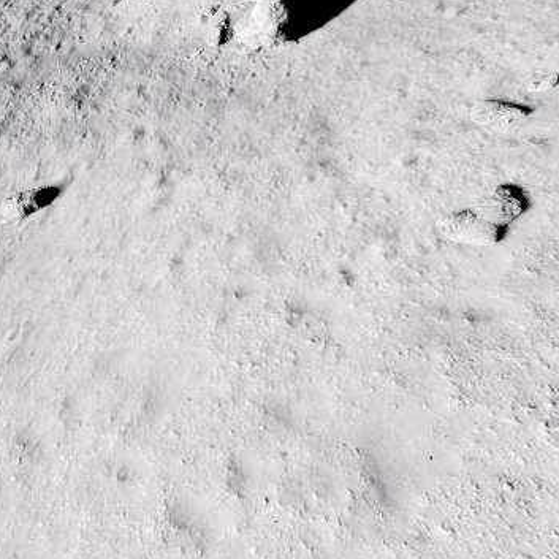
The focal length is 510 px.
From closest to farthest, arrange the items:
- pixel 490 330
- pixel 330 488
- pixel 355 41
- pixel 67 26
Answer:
1. pixel 330 488
2. pixel 490 330
3. pixel 355 41
4. pixel 67 26

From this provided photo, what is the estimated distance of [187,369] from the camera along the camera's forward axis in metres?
9.13

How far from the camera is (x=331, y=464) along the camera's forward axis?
694 cm

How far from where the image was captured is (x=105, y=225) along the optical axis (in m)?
14.0

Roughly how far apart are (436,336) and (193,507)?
4.38 m

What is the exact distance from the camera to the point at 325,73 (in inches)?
612

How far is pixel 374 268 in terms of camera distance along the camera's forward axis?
9439 mm

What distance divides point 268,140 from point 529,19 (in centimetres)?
644

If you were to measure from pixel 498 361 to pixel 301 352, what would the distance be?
9.24 ft

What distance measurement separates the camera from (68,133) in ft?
61.4

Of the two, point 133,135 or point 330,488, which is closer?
point 330,488

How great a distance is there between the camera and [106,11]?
996 inches

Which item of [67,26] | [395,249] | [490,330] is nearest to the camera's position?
[490,330]

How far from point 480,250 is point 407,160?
3209 millimetres

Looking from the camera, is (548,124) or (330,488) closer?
(330,488)

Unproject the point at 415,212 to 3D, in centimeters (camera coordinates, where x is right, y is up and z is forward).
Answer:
(242, 118, 1012)

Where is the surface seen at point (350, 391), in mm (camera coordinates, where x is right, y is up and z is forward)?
(1010, -1698, 7708)

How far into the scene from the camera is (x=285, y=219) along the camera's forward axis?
451 inches

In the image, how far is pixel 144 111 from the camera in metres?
18.0

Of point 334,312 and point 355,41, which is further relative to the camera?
point 355,41

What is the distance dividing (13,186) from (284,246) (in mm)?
12049

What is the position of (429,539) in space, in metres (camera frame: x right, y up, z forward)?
(1.68, -2.99, 5.94)

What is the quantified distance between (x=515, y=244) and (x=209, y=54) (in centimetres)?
1451
